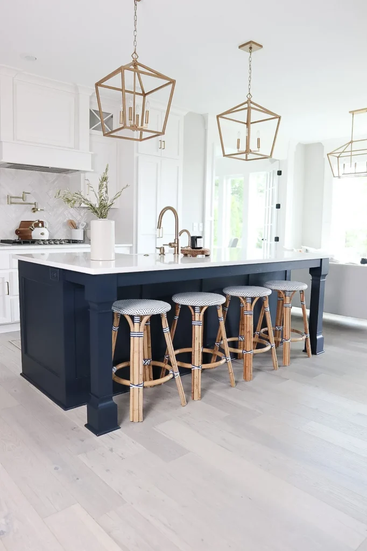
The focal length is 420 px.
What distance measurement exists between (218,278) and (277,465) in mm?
1618

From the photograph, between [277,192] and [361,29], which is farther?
[277,192]

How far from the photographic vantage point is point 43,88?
455 cm

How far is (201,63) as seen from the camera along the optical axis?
13.5 feet

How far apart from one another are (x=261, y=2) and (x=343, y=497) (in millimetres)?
3108

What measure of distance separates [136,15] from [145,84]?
4.72 ft

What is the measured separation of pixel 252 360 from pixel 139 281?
1.46m

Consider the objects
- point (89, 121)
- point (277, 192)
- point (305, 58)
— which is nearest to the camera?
point (305, 58)

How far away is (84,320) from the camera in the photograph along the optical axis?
252cm

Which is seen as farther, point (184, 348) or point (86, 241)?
point (86, 241)

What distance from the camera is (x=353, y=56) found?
3.88 m

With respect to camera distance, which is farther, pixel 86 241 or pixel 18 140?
pixel 86 241

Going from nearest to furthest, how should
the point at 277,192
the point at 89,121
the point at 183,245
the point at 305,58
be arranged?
the point at 305,58 → the point at 89,121 → the point at 183,245 → the point at 277,192

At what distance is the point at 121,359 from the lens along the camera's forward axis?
2.75 metres

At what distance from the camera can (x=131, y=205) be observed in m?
5.34

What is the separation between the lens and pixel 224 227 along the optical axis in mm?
8875

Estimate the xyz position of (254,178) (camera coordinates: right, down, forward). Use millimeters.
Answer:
(1343, -1830, 7969)

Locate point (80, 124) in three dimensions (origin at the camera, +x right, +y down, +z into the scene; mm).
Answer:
(-1173, -1733, 4840)

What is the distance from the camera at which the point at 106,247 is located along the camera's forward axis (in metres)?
2.47

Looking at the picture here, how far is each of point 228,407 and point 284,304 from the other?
1.13m

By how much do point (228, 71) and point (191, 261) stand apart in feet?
8.42

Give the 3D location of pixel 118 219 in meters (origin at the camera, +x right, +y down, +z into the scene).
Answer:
(-0.86, -0.73, 5.57)

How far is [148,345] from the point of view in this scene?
2797 mm
